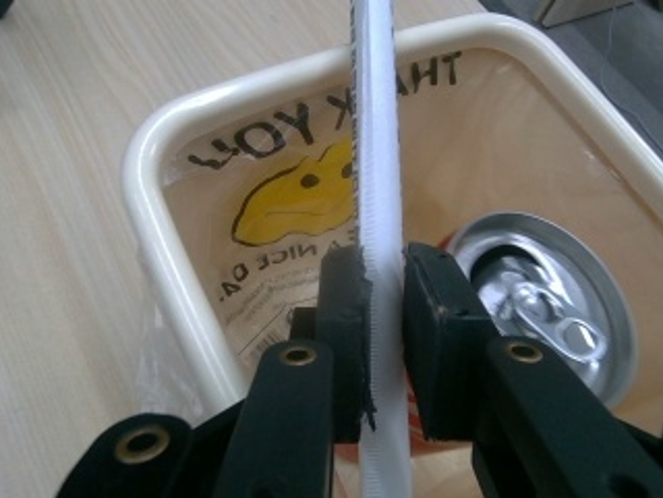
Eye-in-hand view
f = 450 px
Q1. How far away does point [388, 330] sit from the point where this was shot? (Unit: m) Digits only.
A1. 0.091

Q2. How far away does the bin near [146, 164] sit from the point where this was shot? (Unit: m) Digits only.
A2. 0.114

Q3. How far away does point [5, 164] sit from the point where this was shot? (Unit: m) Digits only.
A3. 0.265

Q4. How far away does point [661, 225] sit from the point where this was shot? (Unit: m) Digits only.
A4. 0.150

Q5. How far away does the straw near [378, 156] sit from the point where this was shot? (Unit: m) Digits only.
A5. 0.099

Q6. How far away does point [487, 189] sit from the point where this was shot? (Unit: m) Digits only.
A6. 0.210

